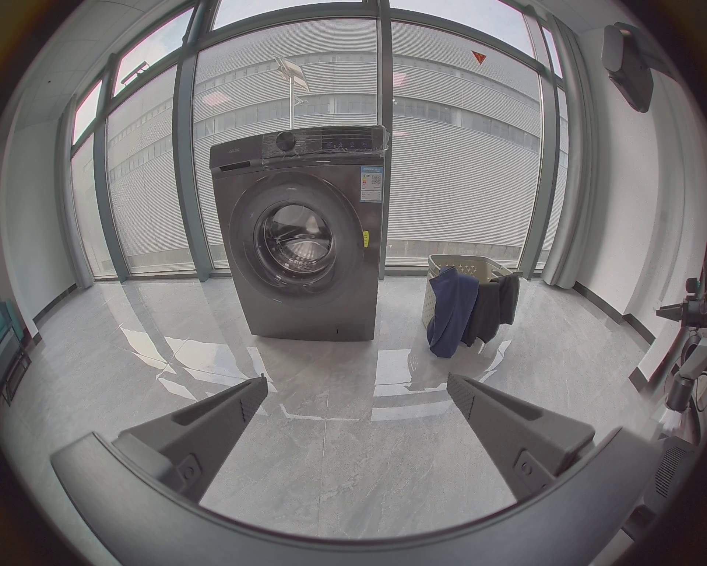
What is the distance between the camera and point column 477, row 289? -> 0.650 m from the camera.
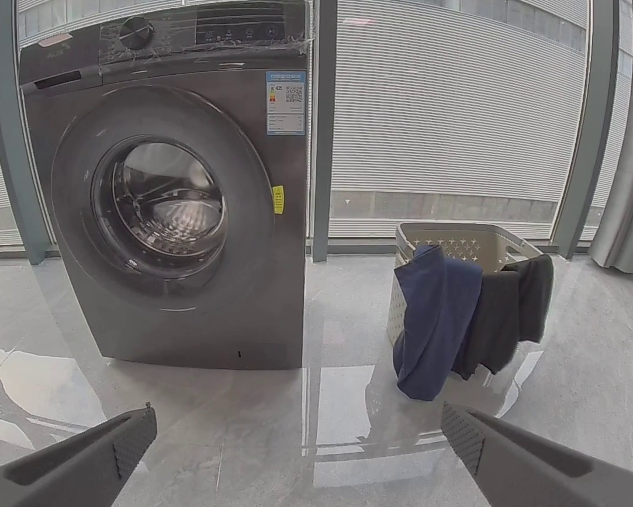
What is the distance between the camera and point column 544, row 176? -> 1.459 m from the camera.
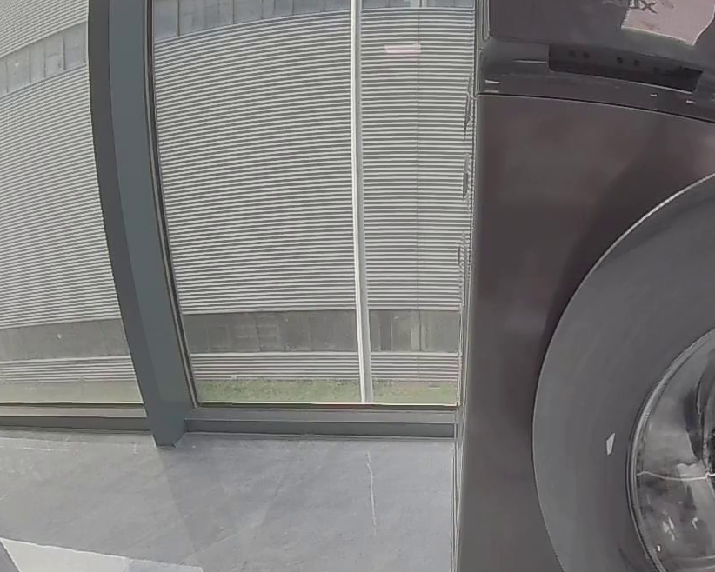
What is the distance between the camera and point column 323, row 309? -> 1.202 m from the camera.
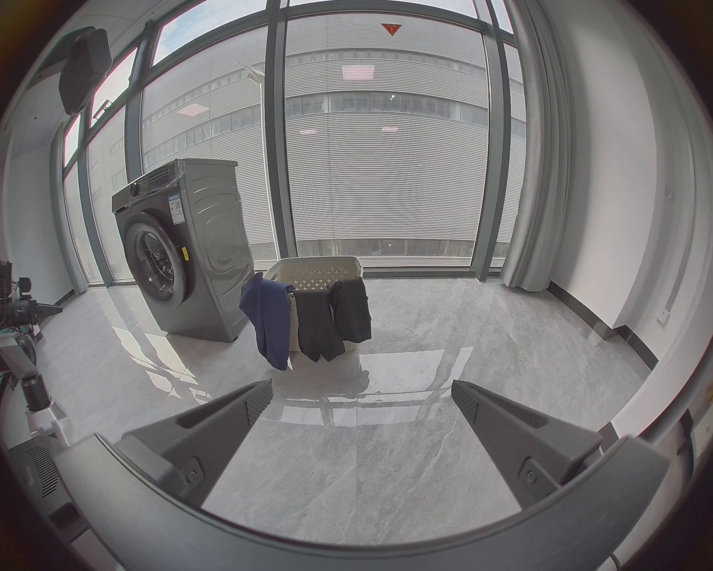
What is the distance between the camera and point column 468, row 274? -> 1.435 m from the camera.
